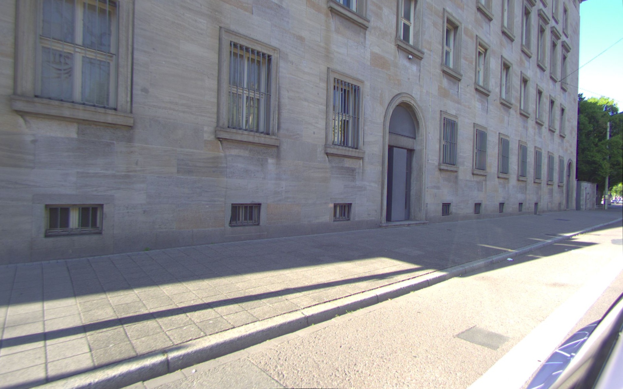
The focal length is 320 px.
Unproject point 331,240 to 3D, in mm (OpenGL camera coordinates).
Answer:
(612, -1209, -8183)

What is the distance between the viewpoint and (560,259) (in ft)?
25.1

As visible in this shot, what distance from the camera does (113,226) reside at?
5920 millimetres

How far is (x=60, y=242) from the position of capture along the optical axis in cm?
542

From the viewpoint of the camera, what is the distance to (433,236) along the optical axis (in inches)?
384

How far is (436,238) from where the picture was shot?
9.32 m

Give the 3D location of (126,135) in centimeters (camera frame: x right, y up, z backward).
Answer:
(-339, 101, -604)

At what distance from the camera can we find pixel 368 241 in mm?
8313

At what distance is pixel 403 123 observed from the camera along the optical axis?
12.3 meters

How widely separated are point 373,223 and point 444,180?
511 cm

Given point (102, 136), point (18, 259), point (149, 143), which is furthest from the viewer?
point (149, 143)

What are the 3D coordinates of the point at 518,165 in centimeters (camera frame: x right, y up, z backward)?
(1306, 151, -1991)

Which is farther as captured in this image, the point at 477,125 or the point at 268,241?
the point at 477,125

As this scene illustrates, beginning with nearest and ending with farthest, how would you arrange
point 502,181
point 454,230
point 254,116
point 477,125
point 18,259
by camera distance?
point 18,259
point 254,116
point 454,230
point 477,125
point 502,181

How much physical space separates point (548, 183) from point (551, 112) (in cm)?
518

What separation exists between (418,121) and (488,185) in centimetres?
700

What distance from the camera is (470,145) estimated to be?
15.5m

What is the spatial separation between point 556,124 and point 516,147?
29.8 feet

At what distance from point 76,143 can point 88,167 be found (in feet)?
1.39

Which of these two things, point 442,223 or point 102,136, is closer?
point 102,136

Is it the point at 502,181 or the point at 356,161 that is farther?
the point at 502,181

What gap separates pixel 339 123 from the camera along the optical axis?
33.0 feet

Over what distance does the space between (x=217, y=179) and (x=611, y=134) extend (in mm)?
52779
